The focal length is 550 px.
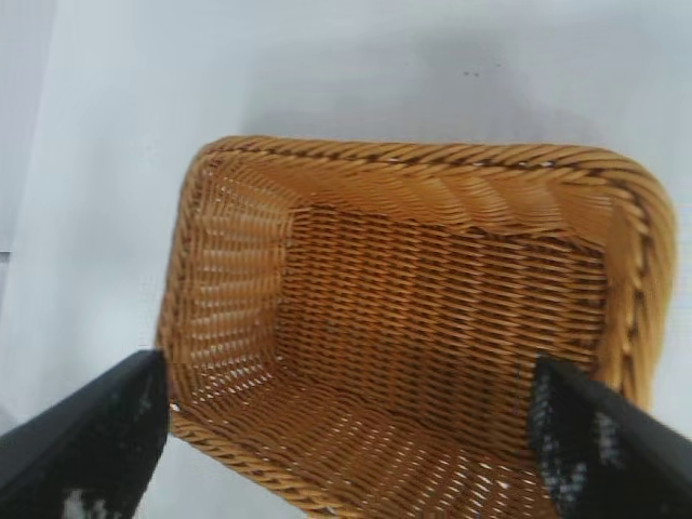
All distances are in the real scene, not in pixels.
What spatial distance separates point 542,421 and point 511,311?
0.613 ft

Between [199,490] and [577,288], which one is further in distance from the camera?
[199,490]

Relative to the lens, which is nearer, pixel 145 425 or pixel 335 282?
pixel 145 425

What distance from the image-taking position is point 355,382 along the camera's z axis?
356 mm

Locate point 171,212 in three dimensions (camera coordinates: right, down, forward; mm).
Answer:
(-152, -35, 487)

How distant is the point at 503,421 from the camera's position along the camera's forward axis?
0.296 metres

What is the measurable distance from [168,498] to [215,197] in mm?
277

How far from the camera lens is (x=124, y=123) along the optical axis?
537 millimetres

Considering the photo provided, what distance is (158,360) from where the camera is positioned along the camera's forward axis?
0.114 m

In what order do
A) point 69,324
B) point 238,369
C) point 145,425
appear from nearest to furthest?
point 145,425, point 238,369, point 69,324

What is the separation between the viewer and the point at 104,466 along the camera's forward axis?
0.305 ft

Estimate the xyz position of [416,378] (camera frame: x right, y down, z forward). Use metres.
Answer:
(0.043, 0.075, 0.329)

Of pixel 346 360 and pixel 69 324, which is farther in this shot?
pixel 69 324

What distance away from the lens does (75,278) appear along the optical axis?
582 mm

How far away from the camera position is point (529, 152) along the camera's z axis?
217 mm

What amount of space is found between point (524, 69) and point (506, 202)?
0.089 m

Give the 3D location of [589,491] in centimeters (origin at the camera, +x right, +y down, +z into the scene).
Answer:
(4.2, 4.1, 9.7)

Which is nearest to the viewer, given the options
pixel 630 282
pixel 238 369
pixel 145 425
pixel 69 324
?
pixel 145 425

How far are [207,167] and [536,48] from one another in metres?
0.202

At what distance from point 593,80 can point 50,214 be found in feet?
1.857

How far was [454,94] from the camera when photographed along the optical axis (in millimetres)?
328

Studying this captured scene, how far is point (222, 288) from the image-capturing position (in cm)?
37.5

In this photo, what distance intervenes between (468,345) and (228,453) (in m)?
0.146
